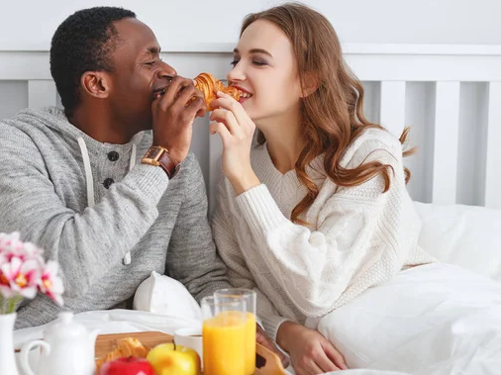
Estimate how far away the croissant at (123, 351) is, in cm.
95.8
